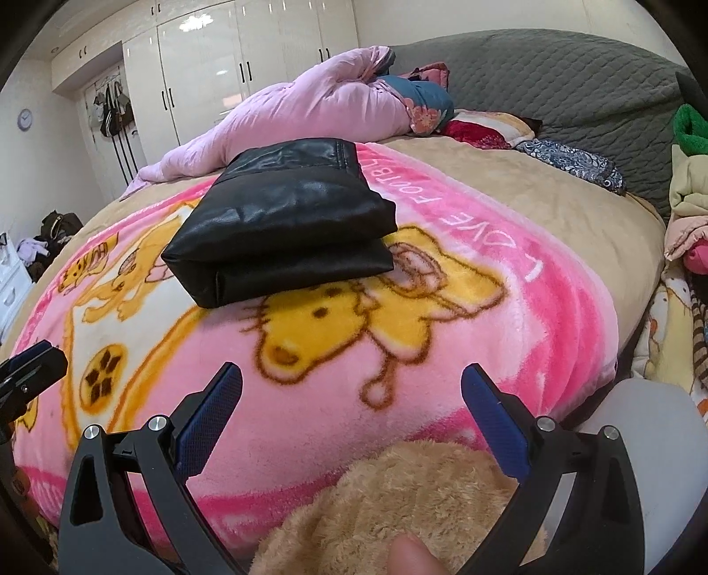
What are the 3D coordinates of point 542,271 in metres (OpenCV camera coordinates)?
(0.191, -0.020, 0.223)

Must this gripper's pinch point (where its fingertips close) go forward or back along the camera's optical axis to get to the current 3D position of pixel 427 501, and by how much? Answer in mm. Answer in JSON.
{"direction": "back", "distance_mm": 30}

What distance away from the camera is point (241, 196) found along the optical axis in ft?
0.783

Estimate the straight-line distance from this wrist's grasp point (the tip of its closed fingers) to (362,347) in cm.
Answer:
5.9

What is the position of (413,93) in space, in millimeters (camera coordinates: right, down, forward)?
(236, -764, 830)

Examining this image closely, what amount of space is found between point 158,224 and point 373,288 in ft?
1.890

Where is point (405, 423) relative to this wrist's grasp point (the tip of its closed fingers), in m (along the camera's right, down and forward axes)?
(0.031, 0.045, 0.020)

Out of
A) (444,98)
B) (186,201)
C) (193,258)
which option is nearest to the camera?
(193,258)

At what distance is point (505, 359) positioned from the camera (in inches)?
6.63

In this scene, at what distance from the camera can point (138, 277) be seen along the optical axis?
345mm

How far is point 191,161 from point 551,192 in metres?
1.240

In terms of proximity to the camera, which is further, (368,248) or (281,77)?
(281,77)

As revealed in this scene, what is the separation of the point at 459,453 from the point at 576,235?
1.195ft

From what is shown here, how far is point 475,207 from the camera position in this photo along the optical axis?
13.88 inches

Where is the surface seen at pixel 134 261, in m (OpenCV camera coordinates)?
(-0.421, -0.057, 0.400)

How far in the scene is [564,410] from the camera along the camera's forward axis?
0.152m

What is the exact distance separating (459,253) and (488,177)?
361 mm

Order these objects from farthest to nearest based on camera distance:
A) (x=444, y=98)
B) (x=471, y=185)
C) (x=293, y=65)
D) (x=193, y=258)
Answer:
(x=293, y=65)
(x=444, y=98)
(x=471, y=185)
(x=193, y=258)

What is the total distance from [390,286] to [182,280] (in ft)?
0.646

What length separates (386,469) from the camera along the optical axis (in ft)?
0.412

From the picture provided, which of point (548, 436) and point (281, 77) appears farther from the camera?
point (281, 77)

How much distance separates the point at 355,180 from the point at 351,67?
3.004ft

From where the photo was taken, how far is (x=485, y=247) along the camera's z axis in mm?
260

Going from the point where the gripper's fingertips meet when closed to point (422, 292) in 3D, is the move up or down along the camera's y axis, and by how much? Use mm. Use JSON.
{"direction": "up", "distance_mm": 35}

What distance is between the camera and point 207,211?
9.10 inches

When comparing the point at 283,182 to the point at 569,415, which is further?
the point at 283,182

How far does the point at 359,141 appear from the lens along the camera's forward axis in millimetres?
866
